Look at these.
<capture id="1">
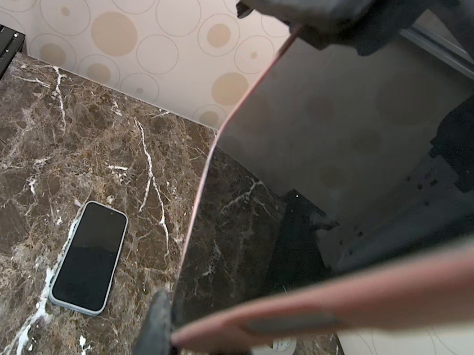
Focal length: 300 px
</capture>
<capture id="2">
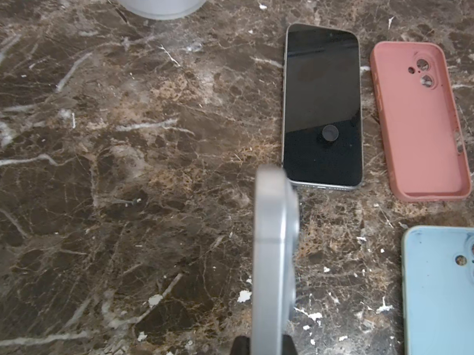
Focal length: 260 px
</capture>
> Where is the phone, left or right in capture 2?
Right
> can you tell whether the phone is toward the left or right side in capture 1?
Left
